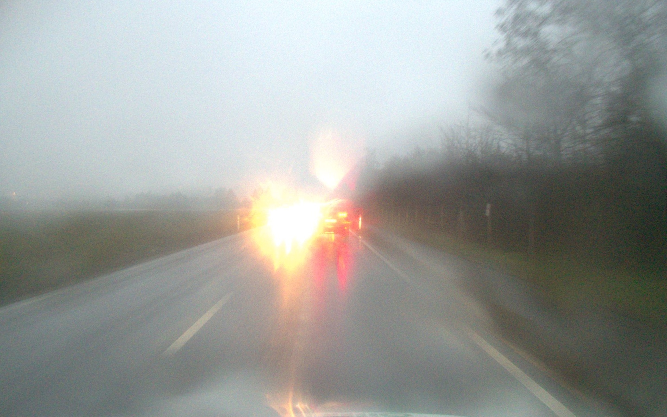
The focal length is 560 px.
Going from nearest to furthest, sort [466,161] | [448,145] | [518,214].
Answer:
[518,214]
[466,161]
[448,145]

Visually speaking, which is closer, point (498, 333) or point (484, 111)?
point (498, 333)

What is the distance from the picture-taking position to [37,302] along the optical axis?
32.0 ft

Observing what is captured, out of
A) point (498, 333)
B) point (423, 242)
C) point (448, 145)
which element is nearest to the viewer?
point (498, 333)

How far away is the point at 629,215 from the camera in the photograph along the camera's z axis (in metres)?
17.0

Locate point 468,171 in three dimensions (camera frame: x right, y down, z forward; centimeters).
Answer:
(564, -141, 2434)

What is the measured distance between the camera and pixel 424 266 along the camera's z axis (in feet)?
49.1

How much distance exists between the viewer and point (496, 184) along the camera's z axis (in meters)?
24.4

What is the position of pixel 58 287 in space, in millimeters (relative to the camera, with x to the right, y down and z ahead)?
(-6071, 1703, 12139)

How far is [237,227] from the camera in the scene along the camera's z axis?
3963 cm

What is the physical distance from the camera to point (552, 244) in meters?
18.8

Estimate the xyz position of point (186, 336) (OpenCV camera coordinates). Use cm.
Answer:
(-179, 146, 655)

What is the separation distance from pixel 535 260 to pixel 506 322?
38.8ft

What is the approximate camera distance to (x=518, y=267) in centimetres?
1625

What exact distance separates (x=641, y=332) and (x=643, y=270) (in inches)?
289

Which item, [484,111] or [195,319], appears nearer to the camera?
[195,319]

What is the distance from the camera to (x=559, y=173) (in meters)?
21.8

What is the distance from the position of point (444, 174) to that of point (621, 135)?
2880 cm

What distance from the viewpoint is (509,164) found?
2279cm

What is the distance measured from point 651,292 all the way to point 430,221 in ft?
94.9

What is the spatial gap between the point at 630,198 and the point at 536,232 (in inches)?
127

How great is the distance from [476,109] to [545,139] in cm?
1051

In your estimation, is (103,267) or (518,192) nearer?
(103,267)
